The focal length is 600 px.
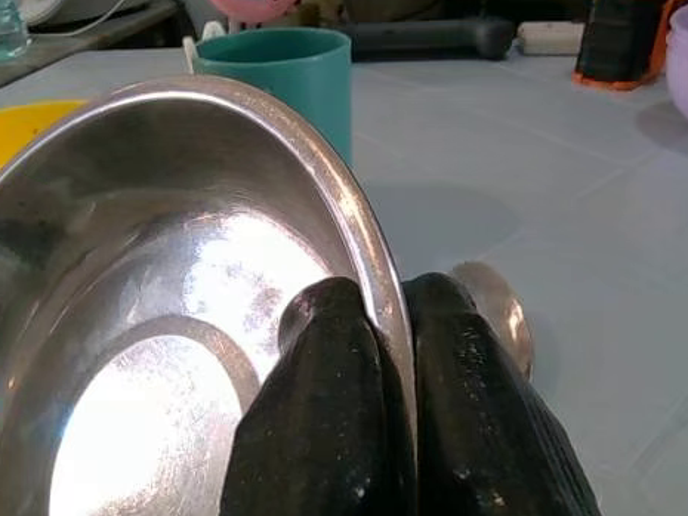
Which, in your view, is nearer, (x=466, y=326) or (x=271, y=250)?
(x=466, y=326)

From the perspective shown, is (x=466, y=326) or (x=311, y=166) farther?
(x=311, y=166)

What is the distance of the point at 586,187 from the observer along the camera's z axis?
36.9 centimetres

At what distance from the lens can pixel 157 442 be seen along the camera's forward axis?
0.135 metres

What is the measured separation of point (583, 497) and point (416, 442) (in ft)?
0.059

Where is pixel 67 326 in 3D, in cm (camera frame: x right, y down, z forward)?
(-7.7, 1.9, 16.6)

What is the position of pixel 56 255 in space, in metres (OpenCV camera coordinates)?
(-0.079, -0.001, 0.165)

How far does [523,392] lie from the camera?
0.067 meters

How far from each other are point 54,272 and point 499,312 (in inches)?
6.02

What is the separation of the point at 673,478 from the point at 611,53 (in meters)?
0.432

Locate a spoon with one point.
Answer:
[499, 314]

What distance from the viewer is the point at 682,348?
24.1 cm

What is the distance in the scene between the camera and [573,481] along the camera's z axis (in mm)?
61

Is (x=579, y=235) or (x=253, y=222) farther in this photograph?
(x=579, y=235)

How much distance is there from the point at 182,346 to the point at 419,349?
0.280 ft

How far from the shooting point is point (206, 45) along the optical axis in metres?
0.304

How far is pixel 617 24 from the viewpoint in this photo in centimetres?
51.2

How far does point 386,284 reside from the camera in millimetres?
82
